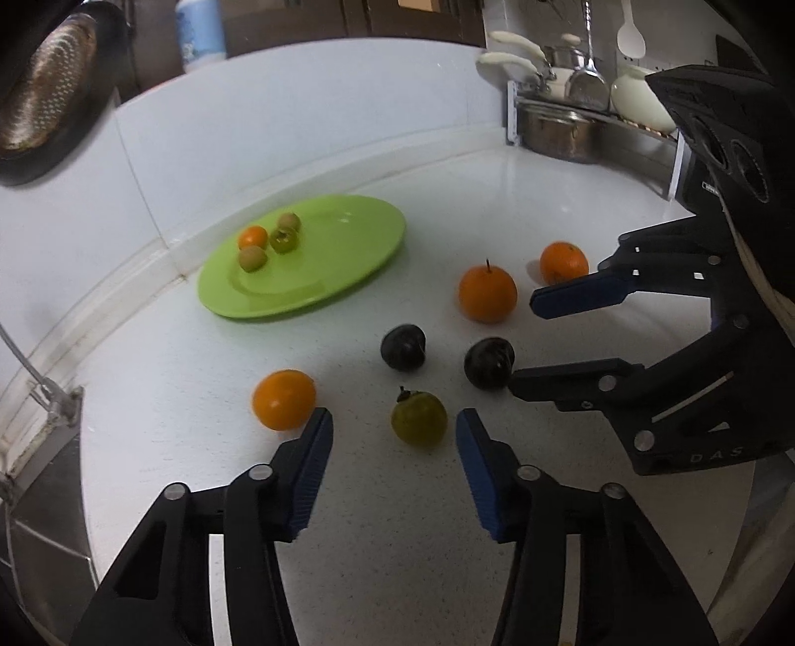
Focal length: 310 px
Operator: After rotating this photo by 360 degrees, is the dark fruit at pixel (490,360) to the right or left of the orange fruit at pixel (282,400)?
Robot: right
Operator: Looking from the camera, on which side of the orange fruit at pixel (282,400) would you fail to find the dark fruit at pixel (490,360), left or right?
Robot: left
